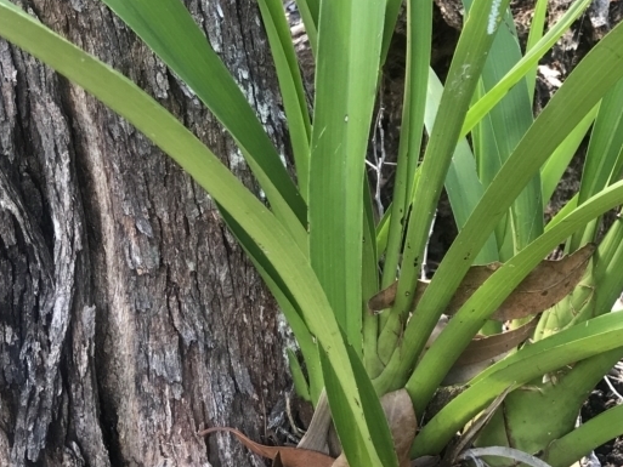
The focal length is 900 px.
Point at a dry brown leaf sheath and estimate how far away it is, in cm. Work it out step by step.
Position in the image: (521, 297)
Edge pixels: (368, 305), (579, 278)
Apparent span = √((579 − 368)² + (305 − 278)²) = 213 px
True span ≈ 11.5 cm
Distance = focal length × true span ÷ apparent span = 900 × 11.5 ÷ 213 = 48.6 cm
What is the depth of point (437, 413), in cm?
49.6
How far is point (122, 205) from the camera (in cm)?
49.2
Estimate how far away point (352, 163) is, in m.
0.435
